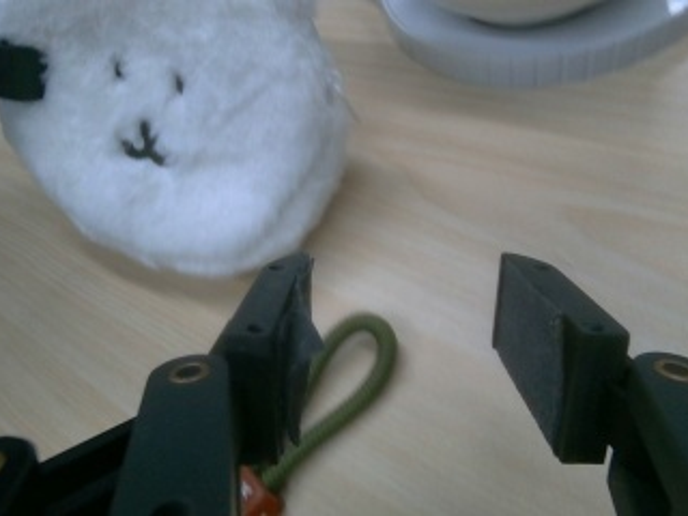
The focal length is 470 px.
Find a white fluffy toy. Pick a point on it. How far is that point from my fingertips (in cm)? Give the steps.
Where the fingertips would meet: pixel (399, 294), depth ~ 11.2 cm
White fluffy toy: pixel (177, 142), depth ~ 17.4 cm
Ahead = object depth - fingertip depth = 17.4 - 11.2 = 6.2 cm
Right of the fingertips ~ -7.8 cm
Down from the fingertips ~ -5.2 cm
Distance = sqrt(ahead**2 + right**2 + down**2) = sqrt(6.2**2 + (-7.8)**2 + (-5.2)**2) = 11.2 cm
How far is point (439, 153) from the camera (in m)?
0.201
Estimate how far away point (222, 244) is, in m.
0.179
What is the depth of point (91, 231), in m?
0.193
